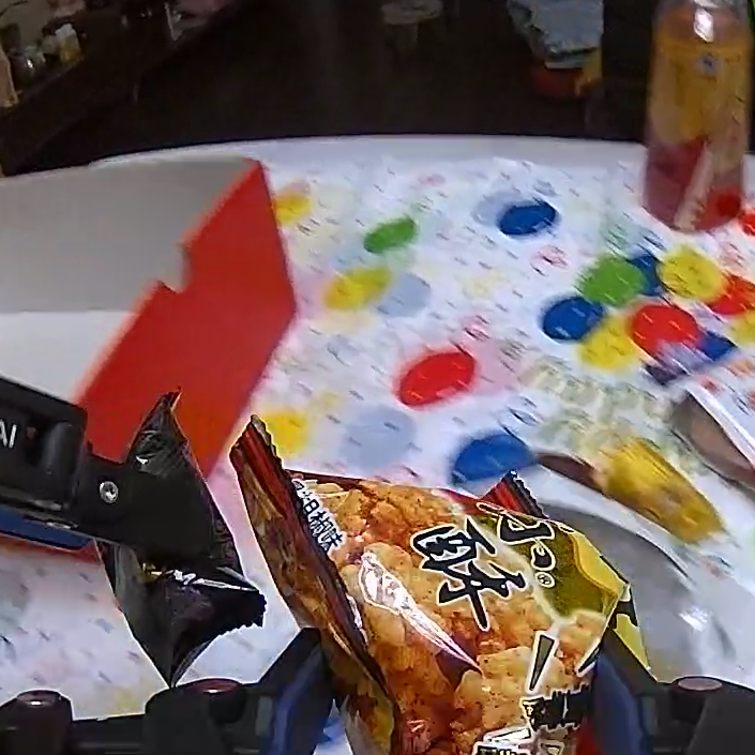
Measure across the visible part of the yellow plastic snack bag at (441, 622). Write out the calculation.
Real span ≈ 5.2 cm
Endpoints: (333, 671), (597, 553)
Span in pixels = √((597 − 333)² + (671 − 553)²) = 289 px
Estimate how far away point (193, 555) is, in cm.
17.8
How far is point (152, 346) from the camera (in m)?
0.336
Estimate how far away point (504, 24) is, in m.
3.116
